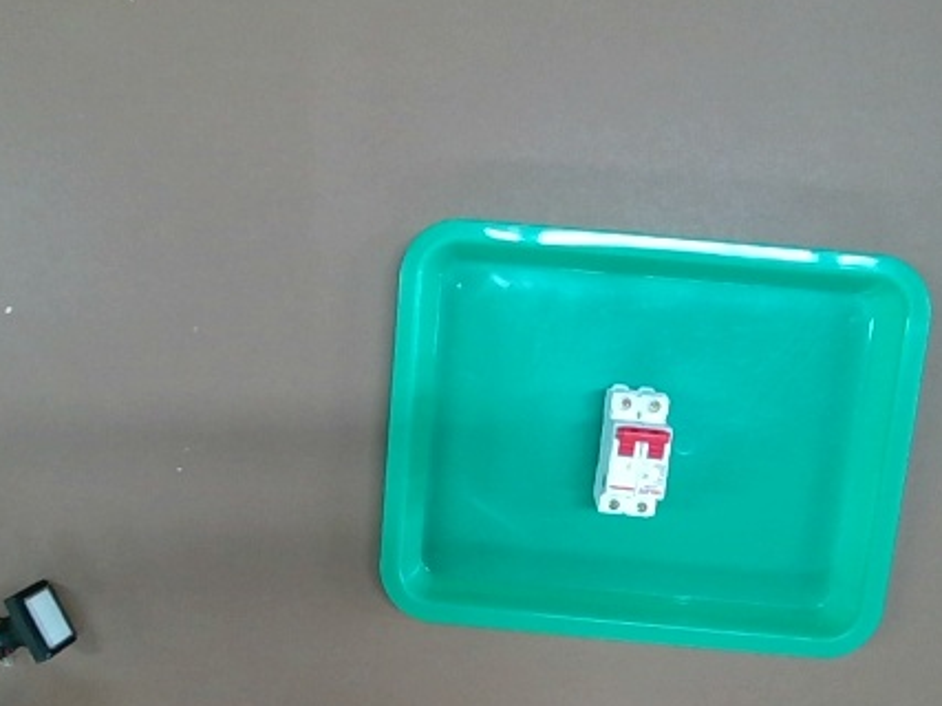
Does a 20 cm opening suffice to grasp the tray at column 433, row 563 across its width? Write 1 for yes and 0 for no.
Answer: 0
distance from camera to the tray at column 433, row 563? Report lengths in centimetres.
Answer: 59 cm
